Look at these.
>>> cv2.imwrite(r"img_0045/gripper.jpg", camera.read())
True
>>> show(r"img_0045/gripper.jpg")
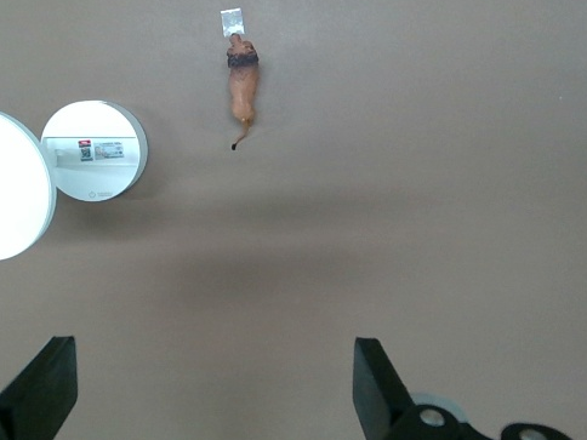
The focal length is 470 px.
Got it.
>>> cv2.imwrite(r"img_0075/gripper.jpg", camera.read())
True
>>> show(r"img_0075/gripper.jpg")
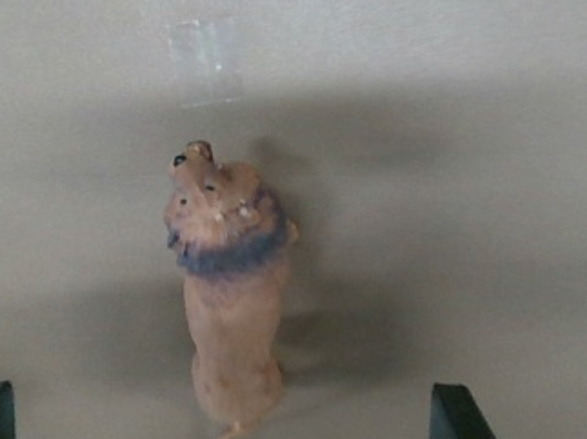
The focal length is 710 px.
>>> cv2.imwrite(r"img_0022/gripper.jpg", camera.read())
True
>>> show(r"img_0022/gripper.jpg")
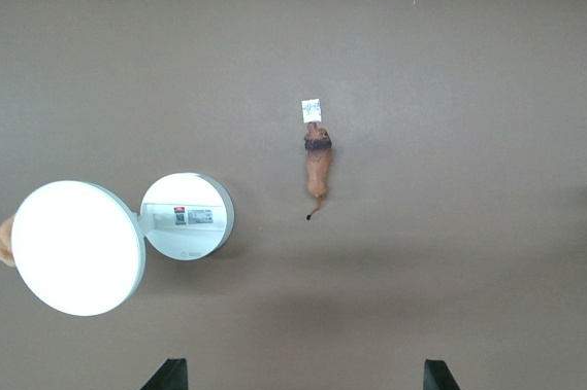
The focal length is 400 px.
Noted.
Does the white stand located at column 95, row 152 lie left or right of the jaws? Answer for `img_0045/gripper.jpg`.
left
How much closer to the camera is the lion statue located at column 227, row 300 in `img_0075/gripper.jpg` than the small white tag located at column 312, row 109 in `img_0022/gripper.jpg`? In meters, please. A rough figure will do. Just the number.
0.33
